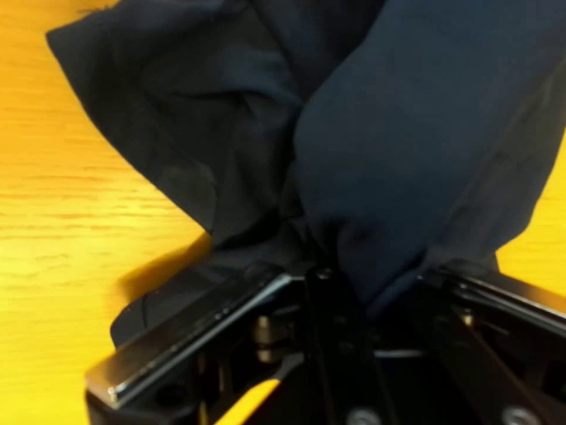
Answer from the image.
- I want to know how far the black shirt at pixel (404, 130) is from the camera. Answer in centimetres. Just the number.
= 14.4
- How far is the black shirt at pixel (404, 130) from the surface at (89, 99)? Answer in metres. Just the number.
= 0.107
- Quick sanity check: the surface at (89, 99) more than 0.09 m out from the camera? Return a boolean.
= True
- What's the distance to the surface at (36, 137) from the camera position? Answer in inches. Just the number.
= 6.0
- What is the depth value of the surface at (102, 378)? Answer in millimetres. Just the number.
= 86
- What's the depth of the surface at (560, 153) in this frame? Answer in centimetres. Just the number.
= 21.4
